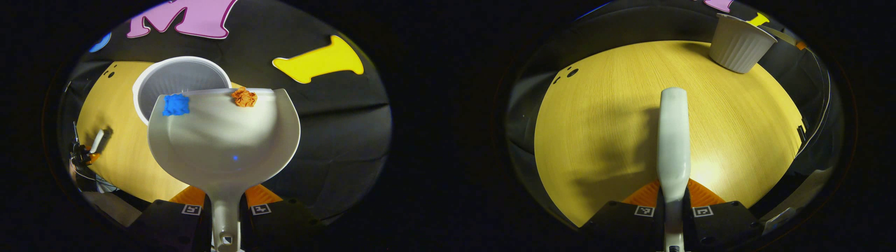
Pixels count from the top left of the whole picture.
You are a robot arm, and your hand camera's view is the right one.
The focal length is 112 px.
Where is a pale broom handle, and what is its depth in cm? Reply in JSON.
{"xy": [673, 139], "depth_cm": 11.5}
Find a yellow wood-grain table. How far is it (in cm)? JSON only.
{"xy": [595, 115], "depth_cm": 17.3}
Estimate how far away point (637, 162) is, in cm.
15.9
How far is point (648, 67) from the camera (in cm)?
23.1
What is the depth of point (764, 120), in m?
0.22
